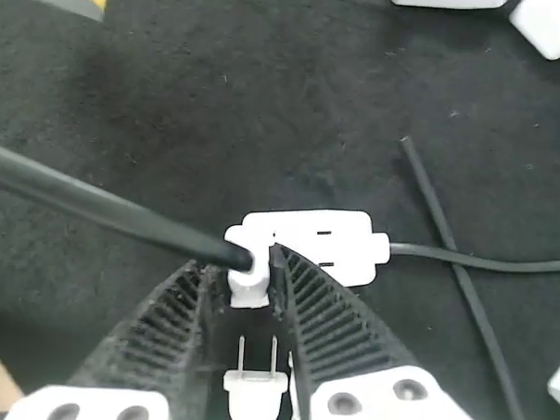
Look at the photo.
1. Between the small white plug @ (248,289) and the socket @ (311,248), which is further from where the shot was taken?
The socket is farther.
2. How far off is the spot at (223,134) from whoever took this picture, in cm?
Roughly 18.4 centimeters.
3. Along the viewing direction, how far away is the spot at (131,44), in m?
Roughly 0.190 meters.
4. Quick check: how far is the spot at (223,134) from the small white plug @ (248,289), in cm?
That's roughly 8.5 centimeters.
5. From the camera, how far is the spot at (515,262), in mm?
Roughly 175 millimeters.
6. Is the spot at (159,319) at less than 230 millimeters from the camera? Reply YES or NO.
YES
